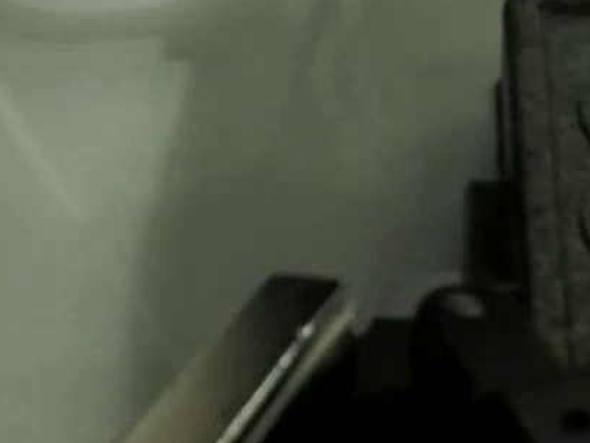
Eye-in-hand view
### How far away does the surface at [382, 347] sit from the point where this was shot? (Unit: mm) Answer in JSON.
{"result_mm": 126}

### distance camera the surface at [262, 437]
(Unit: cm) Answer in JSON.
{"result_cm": 10.3}

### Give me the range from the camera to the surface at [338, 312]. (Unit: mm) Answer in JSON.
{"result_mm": 122}

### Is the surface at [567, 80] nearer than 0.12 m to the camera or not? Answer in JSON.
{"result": false}

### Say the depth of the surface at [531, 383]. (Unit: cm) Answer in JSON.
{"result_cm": 10.0}

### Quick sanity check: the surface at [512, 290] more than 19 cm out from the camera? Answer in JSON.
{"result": false}

